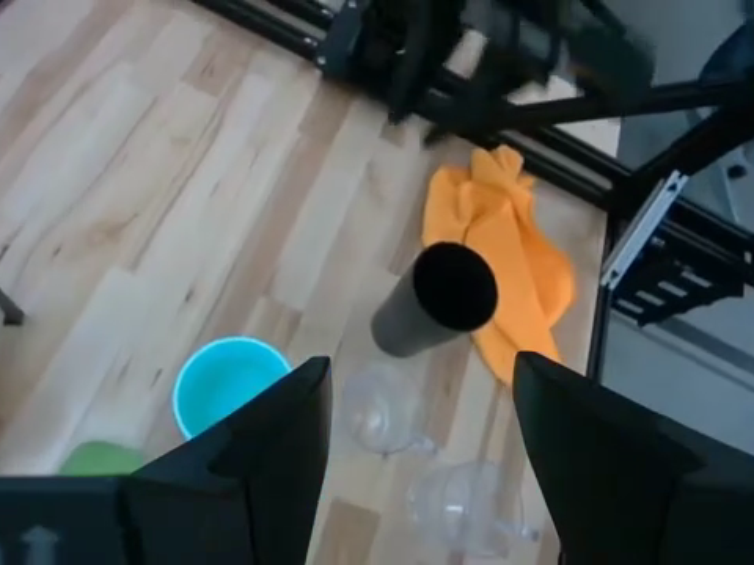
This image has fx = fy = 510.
The blue mug seen at x=228, y=385 lies roughly 34.8 centimeters from the fingertips.
